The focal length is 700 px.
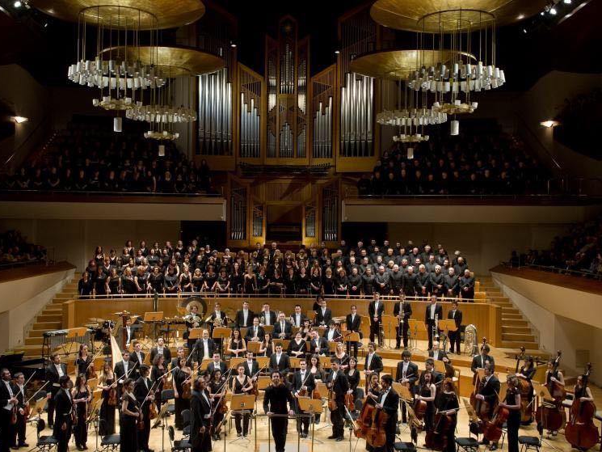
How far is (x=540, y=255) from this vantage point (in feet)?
54.9

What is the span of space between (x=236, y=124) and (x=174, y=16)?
7.80 metres

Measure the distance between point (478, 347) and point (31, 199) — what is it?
11.0 m

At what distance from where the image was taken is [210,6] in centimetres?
1921

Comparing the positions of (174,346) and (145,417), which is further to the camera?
(174,346)

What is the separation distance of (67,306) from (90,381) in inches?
220

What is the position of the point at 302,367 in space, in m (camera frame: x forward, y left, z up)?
(10.21, -0.02, -2.05)

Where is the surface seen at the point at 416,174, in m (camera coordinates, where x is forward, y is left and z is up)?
(17.94, -2.93, 1.31)

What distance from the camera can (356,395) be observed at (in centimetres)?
1027

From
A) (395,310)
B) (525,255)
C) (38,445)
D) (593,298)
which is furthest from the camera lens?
(525,255)

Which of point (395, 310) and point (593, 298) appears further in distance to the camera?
point (395, 310)

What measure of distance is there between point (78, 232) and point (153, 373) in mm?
10329

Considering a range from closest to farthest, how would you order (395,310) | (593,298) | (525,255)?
(593,298) < (395,310) < (525,255)

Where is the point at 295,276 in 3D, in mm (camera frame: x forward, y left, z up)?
(15580, 126, -1110)

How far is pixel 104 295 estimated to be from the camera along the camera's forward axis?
15.4 m

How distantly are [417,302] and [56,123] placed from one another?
12.7 m

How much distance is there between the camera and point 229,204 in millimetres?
18661

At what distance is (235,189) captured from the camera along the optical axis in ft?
61.6

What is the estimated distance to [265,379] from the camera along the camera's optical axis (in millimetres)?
10201

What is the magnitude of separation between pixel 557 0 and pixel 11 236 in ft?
44.9

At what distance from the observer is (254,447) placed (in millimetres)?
9885

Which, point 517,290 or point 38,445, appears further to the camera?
point 517,290

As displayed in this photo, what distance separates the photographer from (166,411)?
10.2 metres
